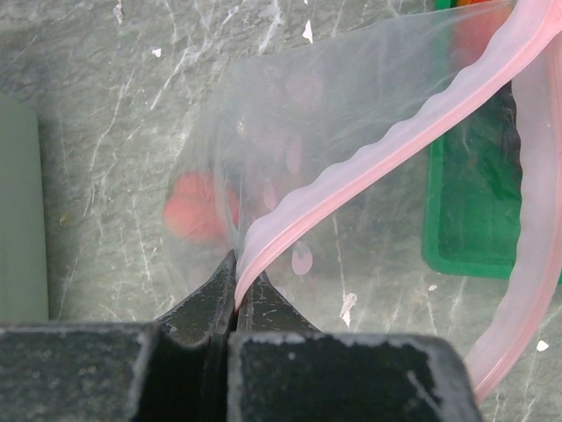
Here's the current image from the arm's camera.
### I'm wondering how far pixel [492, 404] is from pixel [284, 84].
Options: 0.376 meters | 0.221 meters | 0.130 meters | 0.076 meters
0.376 meters

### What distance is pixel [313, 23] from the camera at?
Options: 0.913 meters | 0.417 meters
0.417 meters

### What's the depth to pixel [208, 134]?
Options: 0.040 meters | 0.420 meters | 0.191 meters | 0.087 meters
0.420 meters

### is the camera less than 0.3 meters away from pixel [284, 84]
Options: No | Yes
No

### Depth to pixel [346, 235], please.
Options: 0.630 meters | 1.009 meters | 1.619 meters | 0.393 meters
0.393 meters

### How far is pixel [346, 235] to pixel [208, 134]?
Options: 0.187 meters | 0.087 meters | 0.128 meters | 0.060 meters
0.187 meters

